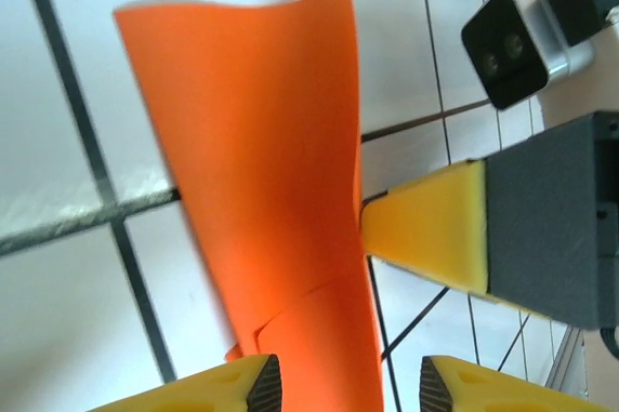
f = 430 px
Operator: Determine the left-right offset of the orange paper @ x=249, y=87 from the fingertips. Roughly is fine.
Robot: 3 cm to the left.
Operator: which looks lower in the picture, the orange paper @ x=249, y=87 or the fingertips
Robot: In the picture, the fingertips appear lower than the orange paper @ x=249, y=87.
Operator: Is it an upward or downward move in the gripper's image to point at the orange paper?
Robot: Go up to aim at the orange paper.
